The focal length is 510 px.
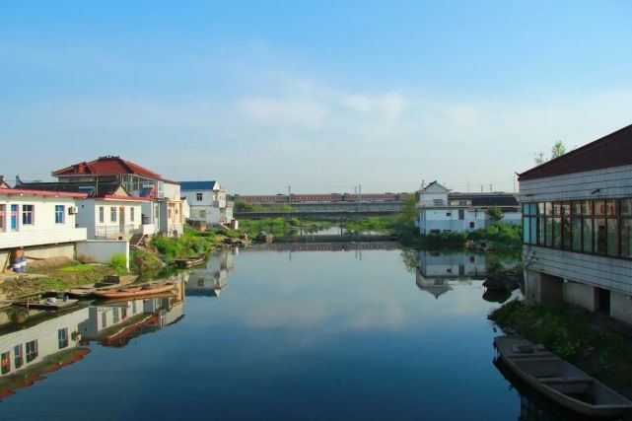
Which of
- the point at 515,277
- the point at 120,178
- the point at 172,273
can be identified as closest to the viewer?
the point at 515,277

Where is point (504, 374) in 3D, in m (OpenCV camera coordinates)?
(3.94, 3.43, 10.72)

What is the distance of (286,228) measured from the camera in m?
72.4

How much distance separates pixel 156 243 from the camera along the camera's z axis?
30.0 meters

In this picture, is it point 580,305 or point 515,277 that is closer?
point 580,305

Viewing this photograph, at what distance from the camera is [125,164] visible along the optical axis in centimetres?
3797

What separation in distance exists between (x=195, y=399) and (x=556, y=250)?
31.7 feet

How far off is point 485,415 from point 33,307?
1351 centimetres

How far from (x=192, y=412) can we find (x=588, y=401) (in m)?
6.55

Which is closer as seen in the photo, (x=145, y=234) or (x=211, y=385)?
(x=211, y=385)

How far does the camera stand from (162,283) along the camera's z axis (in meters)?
19.8

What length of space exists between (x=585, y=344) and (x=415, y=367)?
11.2 feet

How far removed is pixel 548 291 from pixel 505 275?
6992 mm

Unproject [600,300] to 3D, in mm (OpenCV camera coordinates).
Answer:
(6751, 2126, 12133)

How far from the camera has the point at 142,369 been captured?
435 inches

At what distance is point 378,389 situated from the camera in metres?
9.83

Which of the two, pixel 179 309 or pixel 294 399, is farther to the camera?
pixel 179 309

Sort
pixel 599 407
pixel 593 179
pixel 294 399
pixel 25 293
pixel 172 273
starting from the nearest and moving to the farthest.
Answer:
1. pixel 599 407
2. pixel 294 399
3. pixel 593 179
4. pixel 25 293
5. pixel 172 273

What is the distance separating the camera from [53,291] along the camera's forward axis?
17.3 m

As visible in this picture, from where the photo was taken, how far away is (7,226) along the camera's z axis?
18.4 metres

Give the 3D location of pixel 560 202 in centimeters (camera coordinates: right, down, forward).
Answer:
(632, -20, 1323)

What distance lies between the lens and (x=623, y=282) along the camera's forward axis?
10484mm

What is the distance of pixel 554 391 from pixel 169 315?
12.0m
